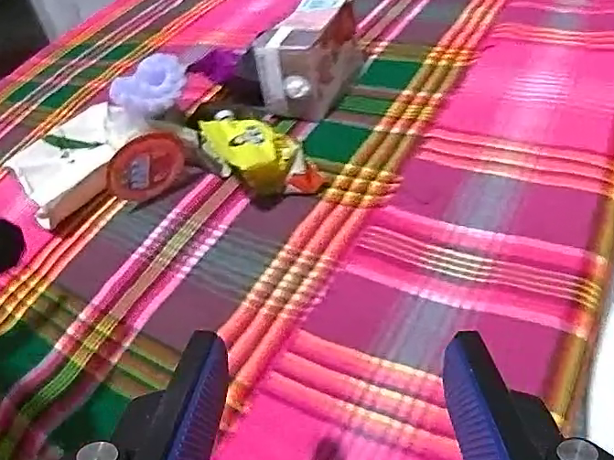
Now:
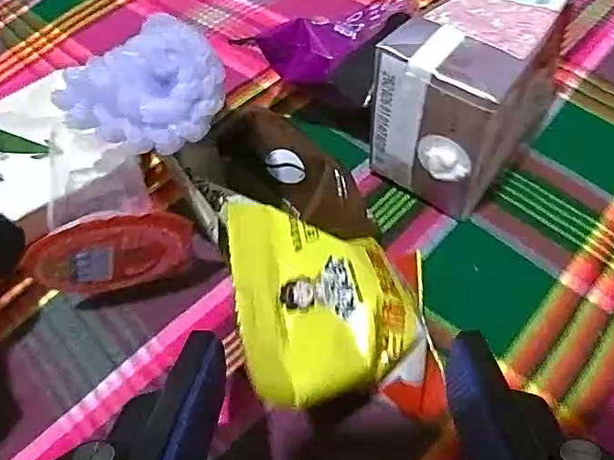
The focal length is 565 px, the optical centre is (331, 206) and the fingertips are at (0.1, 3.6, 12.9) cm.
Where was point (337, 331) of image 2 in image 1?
[257, 149]
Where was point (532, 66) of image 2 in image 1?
[332, 35]
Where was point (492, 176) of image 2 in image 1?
[332, 98]
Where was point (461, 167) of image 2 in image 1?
[305, 87]
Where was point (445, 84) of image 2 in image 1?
[284, 50]
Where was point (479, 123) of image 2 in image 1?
[304, 62]
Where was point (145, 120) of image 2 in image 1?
[154, 94]
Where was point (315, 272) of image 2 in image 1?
[243, 131]
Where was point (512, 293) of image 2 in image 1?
[350, 141]
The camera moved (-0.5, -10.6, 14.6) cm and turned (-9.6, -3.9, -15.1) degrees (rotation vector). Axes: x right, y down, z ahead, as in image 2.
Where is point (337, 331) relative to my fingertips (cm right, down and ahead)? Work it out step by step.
Match in image 1: (257, 149)
Lens distortion: small
With the camera's turn undone = (257, 149) rotated by (9.6, 3.9, 15.1) degrees = (324, 39)
Parallax in y = 39 − 331 = -292 px
Pixels from centre = 39 − 206 = -167 px
Depth = (focal length × move down − pixels from centre × move ahead) ÷ parallax = (565 × (-10.6) − (-167) × 14.6) ÷ (-292) = (-5989 − (-2438.2)) ÷ (-292) = -3550.8 ÷ (-292) = 12.2 cm
Right of the camera = (x − centre x) × depth ÷ focal length = (337 − 331) × 12.2 ÷ 565 = 0.1 cm
Down from the camera = (y − centre y) × depth ÷ focal length = (331 − 206) × 12.2 ÷ 565 = 2.7 cm
From the fingertips = (right, down, depth) − fingertips = (0.1, 2.7, 12.2) − (0.1, 3.6, 12.9) = (0.0, -0.9, -0.7) cm
Between the fingers? maybe
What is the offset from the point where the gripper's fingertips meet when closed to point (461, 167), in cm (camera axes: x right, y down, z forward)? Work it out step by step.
Match in image 1: (305, 87)
Lens distortion: small
With the camera's turn undone = (305, 87) rotated by (9.6, 3.9, 15.1) degrees = (389, -13)
Parallax in y = -13 − 167 = -180 px
Pixels from centre = -13 − 206 = -219 px
Depth = (focal length × move down − pixels from centre × move ahead) ÷ parallax = (565 × (-10.6) − (-219) × 14.6) ÷ (-180) = (-5989 − (-3197.4)) ÷ (-180) = -2791.6 ÷ (-180) = 15.5 cm
Right of the camera = (x − centre x) × depth ÷ focal length = (461 − 331) × 15.5 ÷ 565 = 3.6 cm
Down from the camera = (y − centre y) × depth ÷ focal length = (167 − 206) × 15.5 ÷ 565 = -1.1 cm
From the fingertips = (right, down, depth) − fingertips = (3.6, -1.1, 15.5) − (0.1, 3.6, 12.9) = (3.5, -4.7, 2.6) cm
Between the fingers? no
